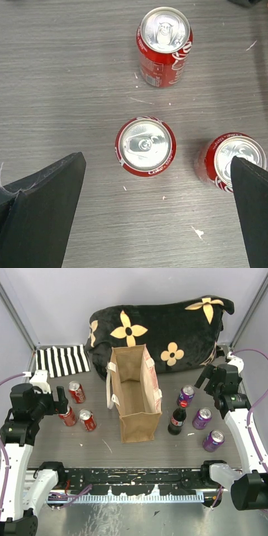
distance camera to the red cans located at 146,146: 0.26 m
